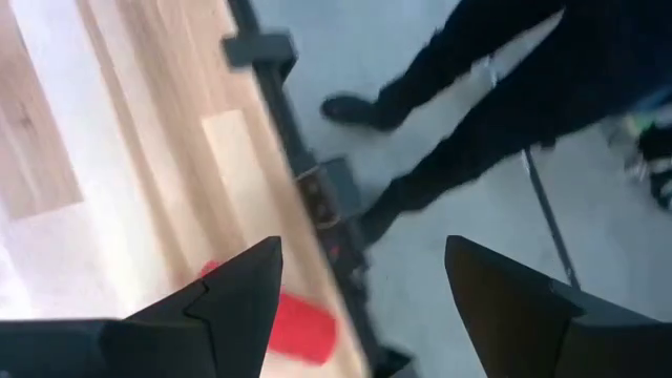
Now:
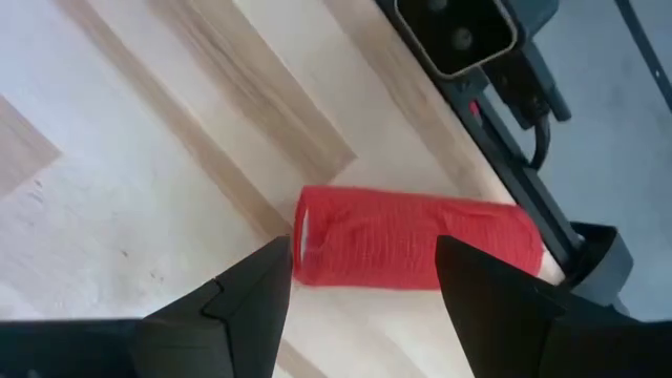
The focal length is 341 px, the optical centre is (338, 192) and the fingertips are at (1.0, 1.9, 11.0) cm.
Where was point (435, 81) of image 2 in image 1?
[316, 227]
